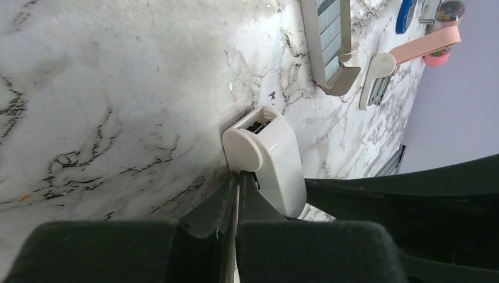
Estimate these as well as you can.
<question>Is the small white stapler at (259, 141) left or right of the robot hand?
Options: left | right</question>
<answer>right</answer>
